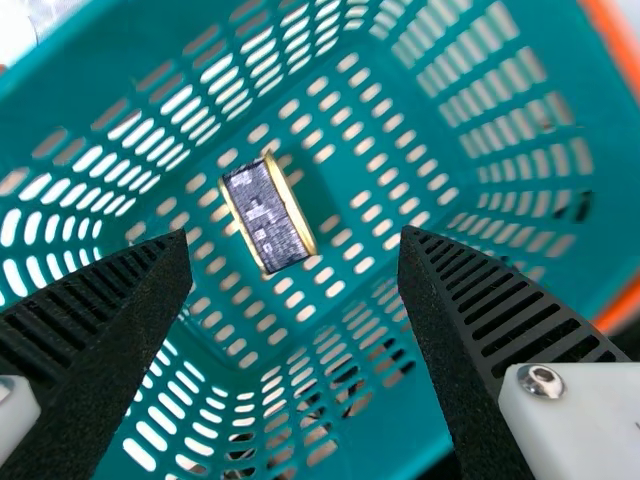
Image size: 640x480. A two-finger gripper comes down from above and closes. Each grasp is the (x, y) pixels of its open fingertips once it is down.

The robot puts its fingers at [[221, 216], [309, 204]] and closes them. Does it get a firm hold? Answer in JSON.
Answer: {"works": true}

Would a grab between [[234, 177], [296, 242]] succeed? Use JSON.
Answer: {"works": false, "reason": "too_narrow"}

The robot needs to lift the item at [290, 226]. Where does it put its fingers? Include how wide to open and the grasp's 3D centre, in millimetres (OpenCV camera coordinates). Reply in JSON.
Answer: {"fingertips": [[231, 232], [305, 197]], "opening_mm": 73, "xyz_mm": [-46, -17, 350]}

